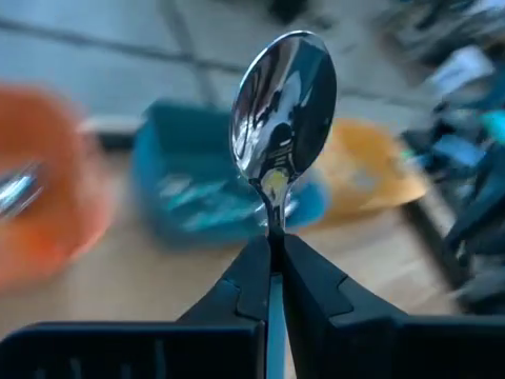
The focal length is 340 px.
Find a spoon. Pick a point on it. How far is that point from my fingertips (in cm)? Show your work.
Where the fingertips would meet: at (273, 252), depth ≈ 11.0 cm
Spoon: at (284, 97), depth ≈ 10.6 cm
Forward = object depth − fingertip depth = 10.6 − 11.0 = -0.4 cm
Right of the fingertips ≈ 0.3 cm
Down from the fingertips ≈ -4.9 cm
Total distance = √(forward² + right² + down²) = √((-0.4)² + 0.3² + (-4.9)²) = 4.9 cm
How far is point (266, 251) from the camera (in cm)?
9.1
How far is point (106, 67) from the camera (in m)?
1.677
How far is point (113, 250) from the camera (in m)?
0.308
